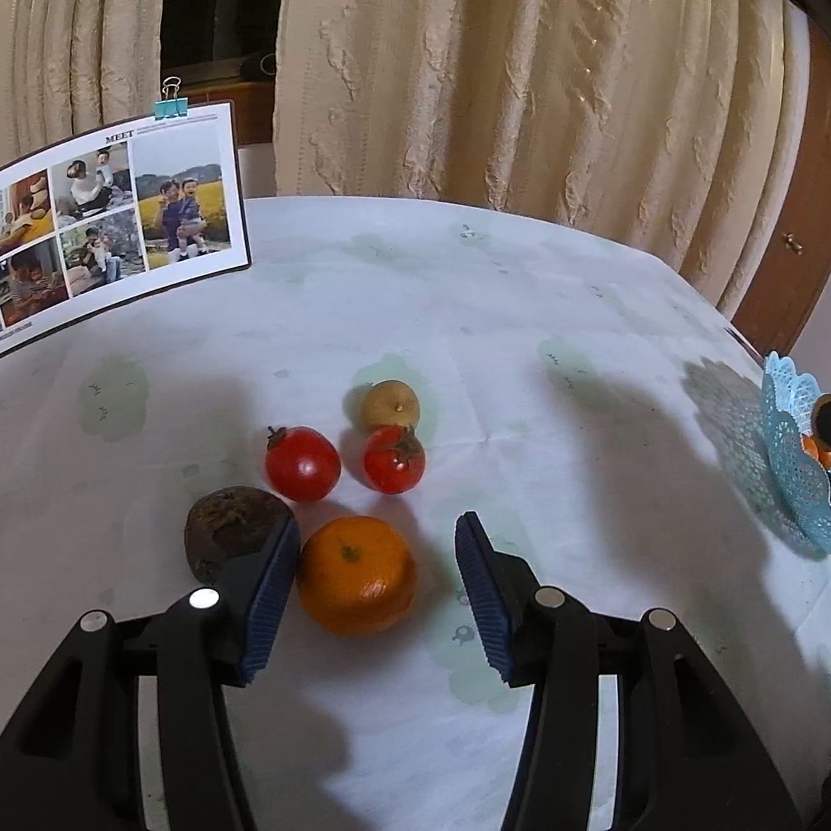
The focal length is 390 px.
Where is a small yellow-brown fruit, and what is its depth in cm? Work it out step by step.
Position in the image: (389, 404)
Edge pixels: (359, 407), (419, 404)
Size in pixels = sqrt((419 - 359)^2 + (407 - 404)^2) = 60 px
Actual size ≈ 2.6 cm
Distance = focal length * actual size / size in pixels = 390 * 2.6 / 60 = 16.9 cm
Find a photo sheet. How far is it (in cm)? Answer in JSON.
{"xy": [76, 236], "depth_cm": 19.8}
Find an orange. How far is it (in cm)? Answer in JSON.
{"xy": [357, 573], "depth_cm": 10.6}
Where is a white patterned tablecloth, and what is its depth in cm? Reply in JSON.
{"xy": [574, 319], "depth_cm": 27.9}
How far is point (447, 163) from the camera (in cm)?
56.9
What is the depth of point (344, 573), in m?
0.11
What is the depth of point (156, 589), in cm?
11.9
